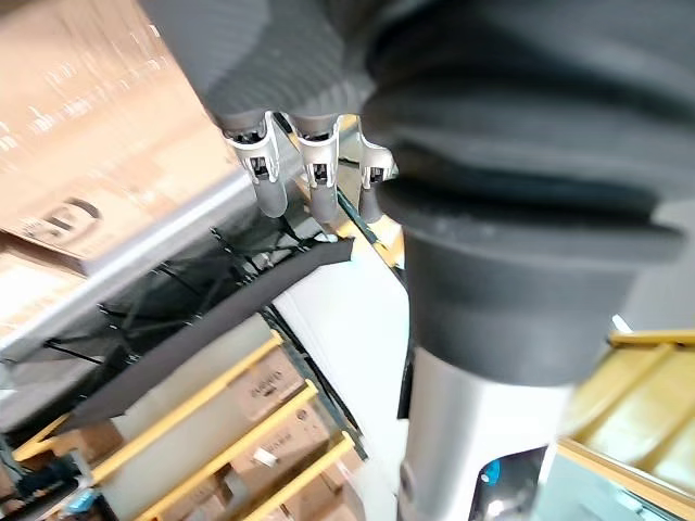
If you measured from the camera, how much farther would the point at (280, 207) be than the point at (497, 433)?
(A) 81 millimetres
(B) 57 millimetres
A
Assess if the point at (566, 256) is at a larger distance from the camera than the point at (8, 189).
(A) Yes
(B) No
B
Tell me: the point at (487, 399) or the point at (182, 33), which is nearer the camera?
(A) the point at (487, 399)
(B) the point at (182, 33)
B
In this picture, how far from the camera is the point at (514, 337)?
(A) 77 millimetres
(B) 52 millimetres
A
